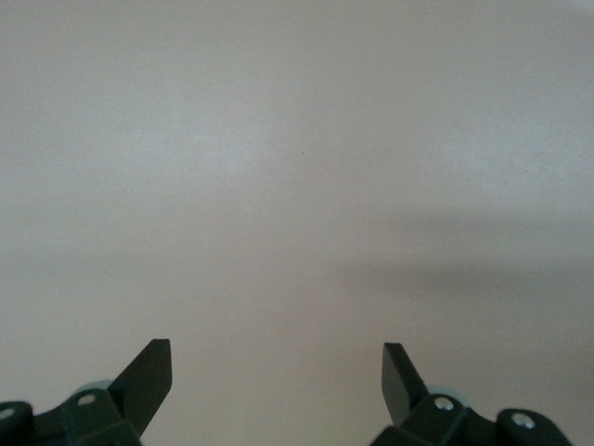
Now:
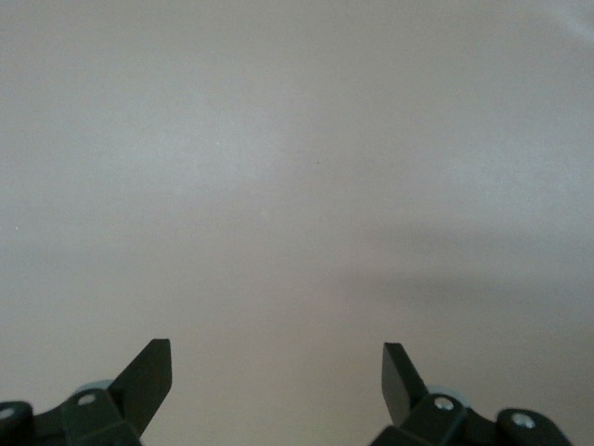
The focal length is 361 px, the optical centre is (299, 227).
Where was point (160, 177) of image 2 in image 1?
[138, 176]
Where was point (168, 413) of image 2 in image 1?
[160, 418]
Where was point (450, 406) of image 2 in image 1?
on the gripper
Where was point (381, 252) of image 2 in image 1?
[373, 245]
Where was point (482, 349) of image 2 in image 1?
[482, 343]
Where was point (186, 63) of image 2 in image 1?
[159, 54]
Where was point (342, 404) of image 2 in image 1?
[338, 404]
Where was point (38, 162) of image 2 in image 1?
[11, 164]
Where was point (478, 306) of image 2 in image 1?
[477, 297]
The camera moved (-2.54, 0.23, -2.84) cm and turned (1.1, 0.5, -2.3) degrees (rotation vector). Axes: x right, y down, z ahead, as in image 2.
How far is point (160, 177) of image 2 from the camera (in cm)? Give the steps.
In image 1: (138, 176)
Lens distortion: small
Without the rotation = (138, 176) rotated by (-1.1, -0.5, 2.3) degrees = (137, 176)
Shift in x = 137 − 160 = -23 px
Pixels from centre = 137 − 299 = -162 px
Depth = (focal length × move right − pixels from centre × move ahead) ÷ shift = (361 × (-2.54) − (-162) × (-2.84)) ÷ (-23) = (-916.94 − 460.08) ÷ (-23) = -1377.02 ÷ (-23) = 59.9 cm
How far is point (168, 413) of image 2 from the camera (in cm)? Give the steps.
In image 1: (160, 418)
Lens distortion: small
Without the rotation = (160, 418) rotated by (-1.1, -0.5, 2.3) degrees = (147, 422)
Shift in x = 147 − 168 = -21 px
Pixels from centre = 147 − 299 = -152 px
Depth = (focal length × move right − pixels from centre × move ahead) ÷ shift = (361 × (-2.54) − (-152) × (-2.84)) ÷ (-21) = (-916.94 − 431.68) ÷ (-21) = -1348.62 ÷ (-21) = 64.2 cm
